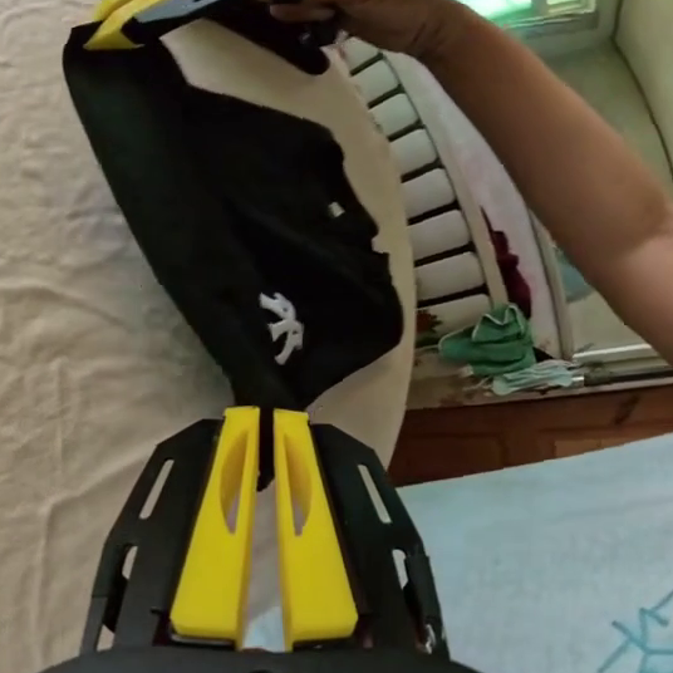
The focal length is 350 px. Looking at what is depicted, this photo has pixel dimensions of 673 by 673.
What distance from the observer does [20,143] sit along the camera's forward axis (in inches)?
6.45

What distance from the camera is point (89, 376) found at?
0.18m

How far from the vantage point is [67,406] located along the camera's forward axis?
0.17 m

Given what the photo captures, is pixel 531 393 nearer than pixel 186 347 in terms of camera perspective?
No

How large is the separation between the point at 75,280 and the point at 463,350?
105.0cm

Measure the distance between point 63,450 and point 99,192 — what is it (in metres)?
0.18

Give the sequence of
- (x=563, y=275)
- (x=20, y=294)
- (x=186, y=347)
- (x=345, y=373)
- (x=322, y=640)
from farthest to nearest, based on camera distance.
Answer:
(x=563, y=275) → (x=345, y=373) → (x=186, y=347) → (x=20, y=294) → (x=322, y=640)

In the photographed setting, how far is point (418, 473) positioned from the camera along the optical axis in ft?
4.94

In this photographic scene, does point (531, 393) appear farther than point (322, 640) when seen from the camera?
Yes

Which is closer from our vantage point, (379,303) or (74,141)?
(74,141)

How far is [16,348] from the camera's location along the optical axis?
0.483 feet

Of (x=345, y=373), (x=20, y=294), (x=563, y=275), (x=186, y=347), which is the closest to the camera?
(x=20, y=294)

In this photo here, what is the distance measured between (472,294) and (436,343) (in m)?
0.20

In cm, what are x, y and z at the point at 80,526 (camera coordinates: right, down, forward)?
(-15.0, 10.8, 15.0)

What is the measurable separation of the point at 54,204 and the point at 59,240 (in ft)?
0.09

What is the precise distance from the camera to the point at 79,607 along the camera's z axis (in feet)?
0.43

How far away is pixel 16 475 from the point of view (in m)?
0.13

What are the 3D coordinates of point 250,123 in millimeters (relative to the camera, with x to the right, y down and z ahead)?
(-78, -226, 334)

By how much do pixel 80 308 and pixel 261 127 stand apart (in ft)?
0.89

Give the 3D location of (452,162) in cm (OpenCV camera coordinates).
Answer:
(34.5, -50.7, 96.6)

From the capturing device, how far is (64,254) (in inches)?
7.16

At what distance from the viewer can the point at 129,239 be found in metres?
0.22

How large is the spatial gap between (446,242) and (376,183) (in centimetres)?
51.9
